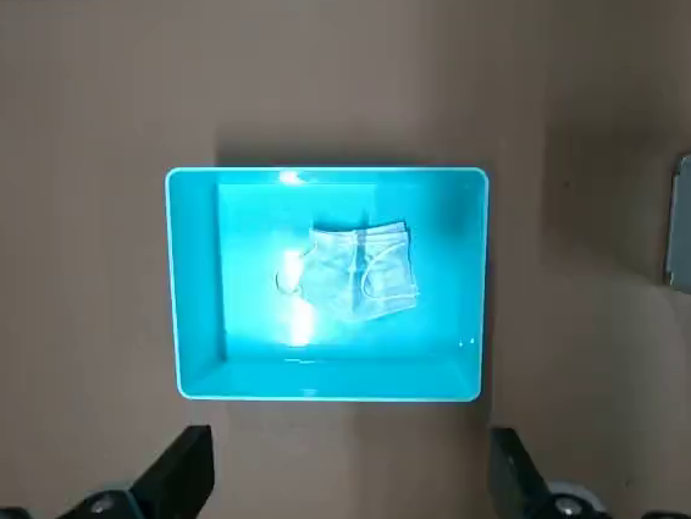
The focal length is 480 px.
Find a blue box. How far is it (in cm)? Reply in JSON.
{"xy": [195, 288], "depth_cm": 52.7}
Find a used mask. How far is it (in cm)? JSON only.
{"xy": [354, 269], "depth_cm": 57.4}
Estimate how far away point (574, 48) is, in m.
0.541
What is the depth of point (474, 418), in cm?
60.5
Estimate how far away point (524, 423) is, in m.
0.605
